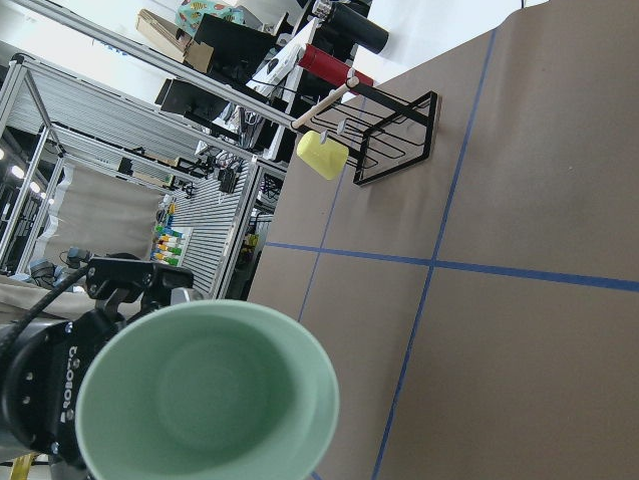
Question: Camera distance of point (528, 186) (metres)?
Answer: 0.59 m

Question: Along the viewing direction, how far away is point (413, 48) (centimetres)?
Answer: 119 cm

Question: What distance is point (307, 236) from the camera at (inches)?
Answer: 46 in

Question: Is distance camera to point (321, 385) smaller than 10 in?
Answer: yes

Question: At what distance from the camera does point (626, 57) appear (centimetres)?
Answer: 52 cm

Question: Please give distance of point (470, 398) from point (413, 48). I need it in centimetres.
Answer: 93 cm

